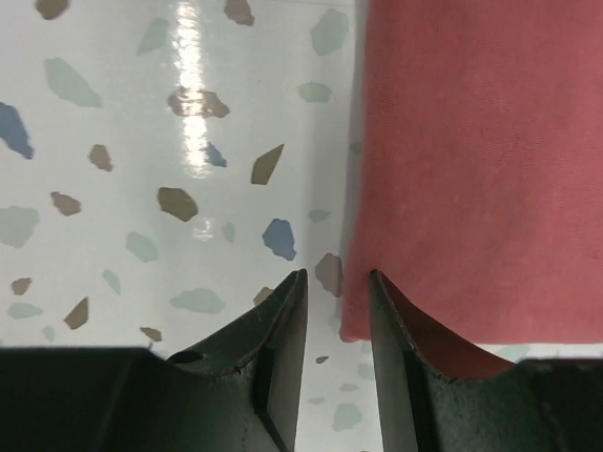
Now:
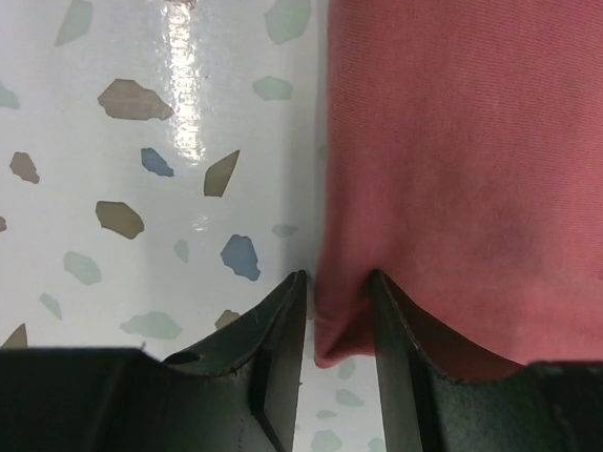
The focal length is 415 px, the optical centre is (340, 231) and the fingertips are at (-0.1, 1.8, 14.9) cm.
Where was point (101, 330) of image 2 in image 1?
[152, 304]
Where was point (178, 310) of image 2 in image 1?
[221, 287]
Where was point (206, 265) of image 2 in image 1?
[249, 246]
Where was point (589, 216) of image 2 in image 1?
[584, 203]
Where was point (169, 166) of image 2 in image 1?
[223, 157]
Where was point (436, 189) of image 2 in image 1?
[452, 179]
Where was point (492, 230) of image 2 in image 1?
[503, 217]
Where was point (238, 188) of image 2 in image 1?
[281, 177]
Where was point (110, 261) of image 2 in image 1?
[166, 241]
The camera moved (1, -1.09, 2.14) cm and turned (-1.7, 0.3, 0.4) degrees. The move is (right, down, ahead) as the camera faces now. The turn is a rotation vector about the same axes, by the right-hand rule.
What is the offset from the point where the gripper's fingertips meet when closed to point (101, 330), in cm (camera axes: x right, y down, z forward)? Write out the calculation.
Match in image 1: (152, 304)
Lens distortion: small
With the camera's turn undone = (152, 304) rotated by (1.7, -0.3, -0.4) degrees = (151, 293)
Disparity in x = 151 − 101 = 50 px
Pixels from centre = 151 − 340 = -189 px
Depth = (focal length × move right − pixels from centre × move ahead) ÷ disparity = (415 × 1 − (-189) × 2.14) ÷ 50 = (415 − (-404.46)) ÷ 50 = 819.46 ÷ 50 = 16.4 cm
Right of the camera ≈ -9.6 cm
Down from the camera ≈ 4.0 cm
From the fingertips = (right, down, depth) − fingertips = (-9.6, 4.0, 16.4) − (-0.1, 1.8, 14.9) = (-9.5, 2.2, 1.5) cm
Is that point where the fingertips would close? no
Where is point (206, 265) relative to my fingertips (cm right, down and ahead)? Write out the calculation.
Match in image 1: (249, 246)
Lens distortion: small
With the camera's turn undone = (249, 246) rotated by (1.7, -0.3, -0.4) degrees = (247, 234)
Disparity in x = 247 − 206 = 41 px
Pixels from centre = 247 − 340 = -93 px
Depth = (focal length × move right − pixels from centre × move ahead) ÷ disparity = (415 × 1 − (-93) × 2.14) ÷ 41 = (415 − (-199.02)) ÷ 41 = 614.02 ÷ 41 = 15.0 cm
Right of the camera = (x − centre x) × depth ÷ focal length = (206 − 340) × 15.0 ÷ 415 = -4.8 cm
Down from the camera = (y − centre y) × depth ÷ focal length = (265 − 231) × 15.0 ÷ 415 = 1.2 cm
From the fingertips = (right, down, depth) − fingertips = (-4.8, 1.2, 15.0) − (-0.1, 1.8, 14.9) = (-4.7, -0.6, 0.1) cm
Is that point where the fingertips would close? maybe
